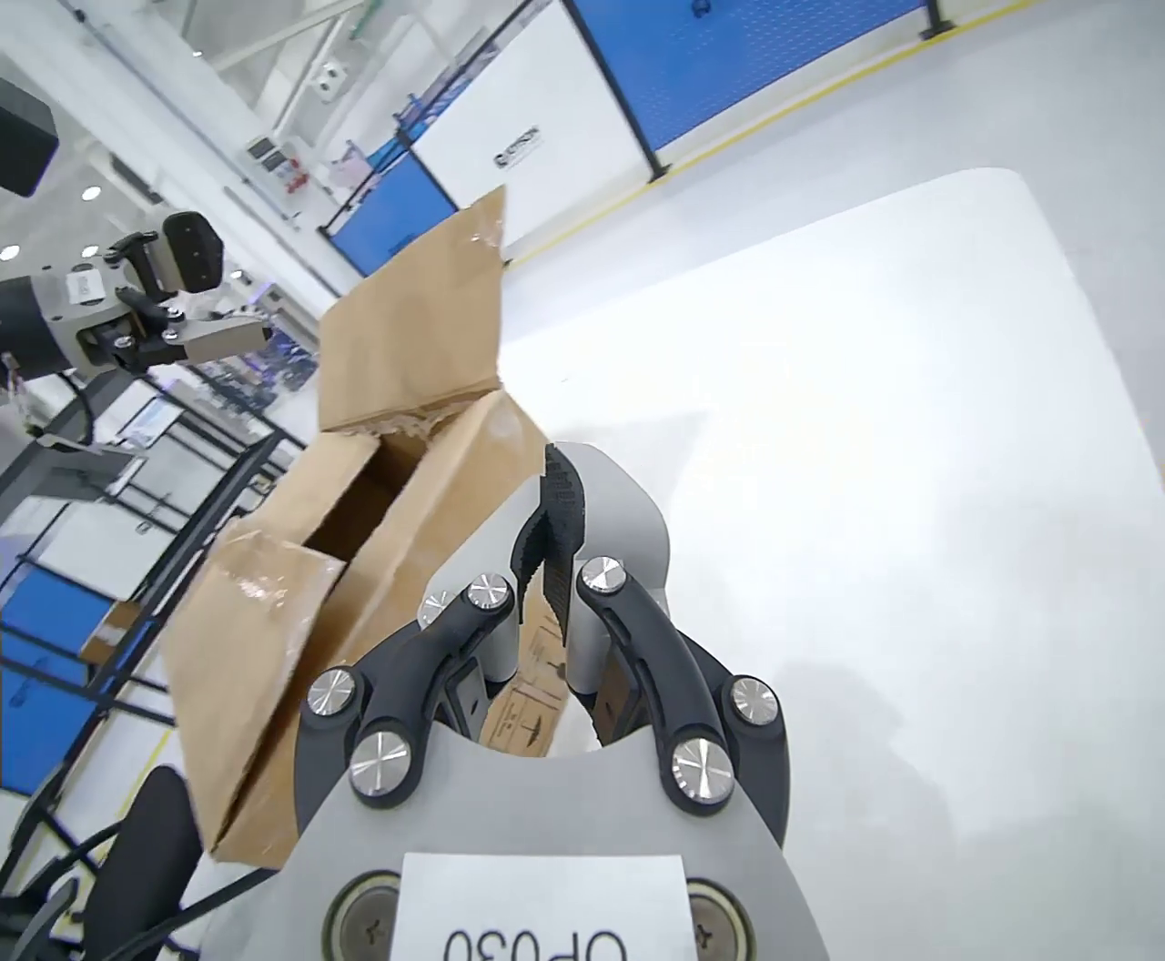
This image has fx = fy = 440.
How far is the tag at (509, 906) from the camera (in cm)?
4.8
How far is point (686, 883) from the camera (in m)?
0.049
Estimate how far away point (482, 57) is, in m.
2.371
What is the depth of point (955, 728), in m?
0.161
